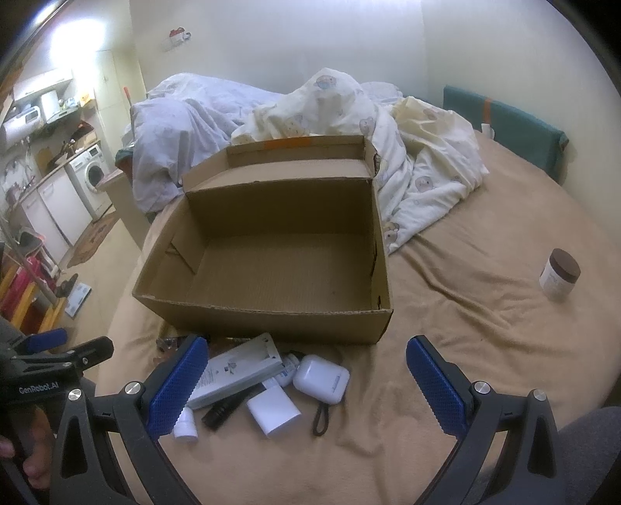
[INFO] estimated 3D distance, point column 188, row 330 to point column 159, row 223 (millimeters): 362
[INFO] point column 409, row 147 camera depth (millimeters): 461
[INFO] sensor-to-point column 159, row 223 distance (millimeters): 511
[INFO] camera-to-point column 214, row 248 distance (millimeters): 394
